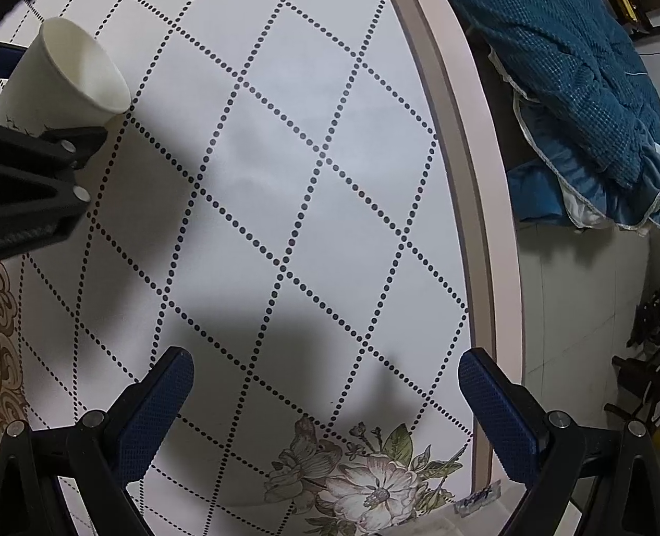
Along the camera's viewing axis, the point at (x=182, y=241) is 0.154m out.
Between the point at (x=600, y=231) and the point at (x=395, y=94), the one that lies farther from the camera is the point at (x=600, y=231).
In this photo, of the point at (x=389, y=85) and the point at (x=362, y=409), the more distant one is the point at (x=362, y=409).
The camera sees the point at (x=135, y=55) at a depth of 0.132m.
